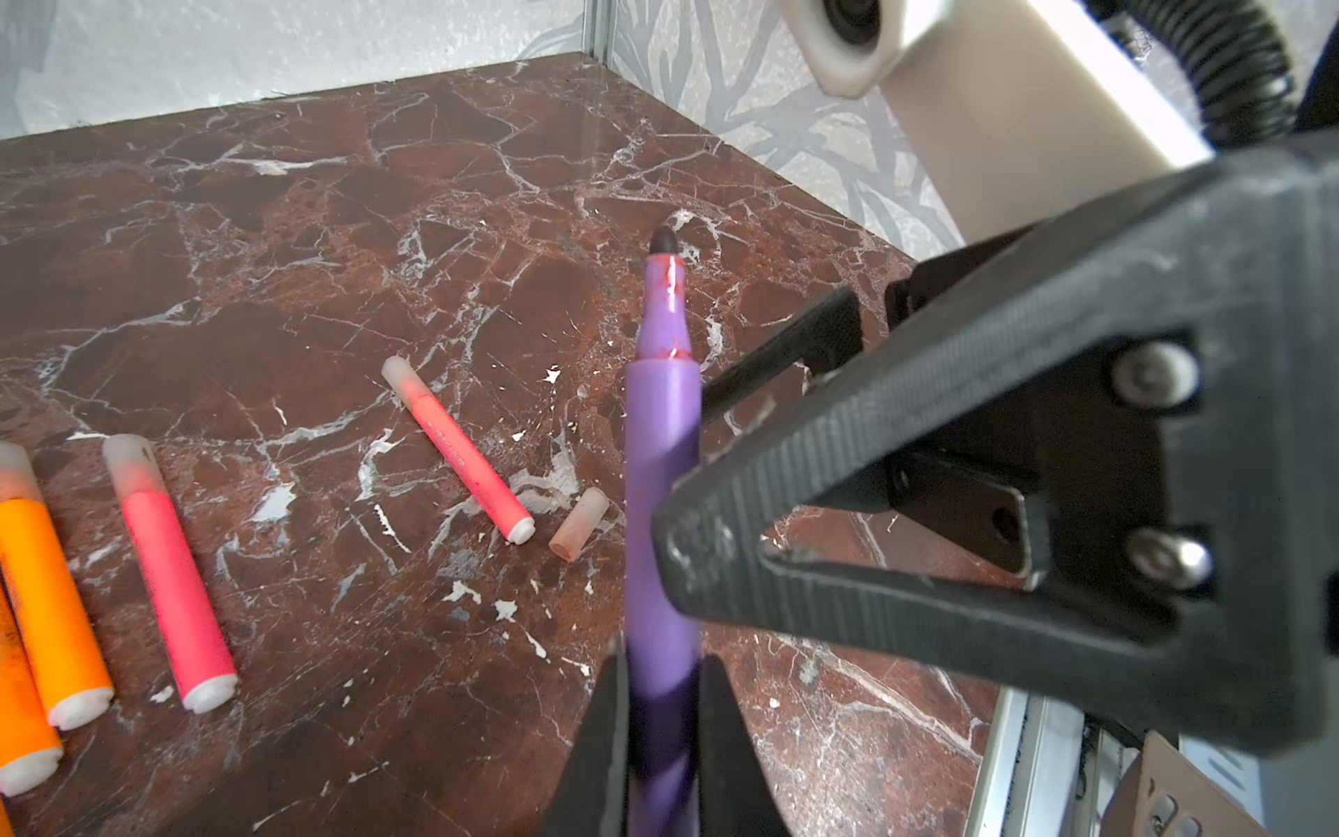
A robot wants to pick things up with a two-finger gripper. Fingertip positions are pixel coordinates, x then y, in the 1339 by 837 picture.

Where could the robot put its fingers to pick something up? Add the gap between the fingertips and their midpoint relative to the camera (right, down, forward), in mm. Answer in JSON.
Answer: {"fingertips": [[423, 469], [484, 433]], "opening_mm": 37, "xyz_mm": [-119, 18, 264]}

